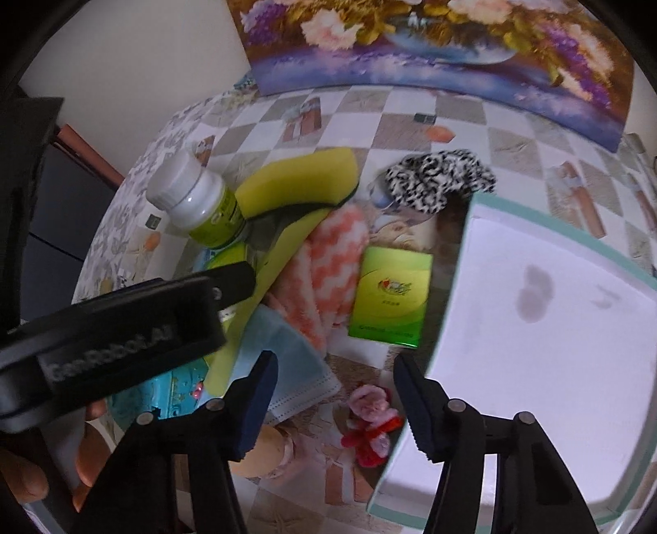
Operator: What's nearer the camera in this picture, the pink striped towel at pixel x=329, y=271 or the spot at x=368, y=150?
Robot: That's the pink striped towel at pixel x=329, y=271.
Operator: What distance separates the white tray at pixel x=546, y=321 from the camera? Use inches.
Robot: I'd say 5.4 in.
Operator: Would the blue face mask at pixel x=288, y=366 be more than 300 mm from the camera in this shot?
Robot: No.
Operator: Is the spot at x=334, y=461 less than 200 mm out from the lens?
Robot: Yes.
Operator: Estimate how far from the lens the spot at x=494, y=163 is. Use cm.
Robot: 18.4 cm, roughly.
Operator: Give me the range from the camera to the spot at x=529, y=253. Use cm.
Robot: I'd say 15.3 cm.
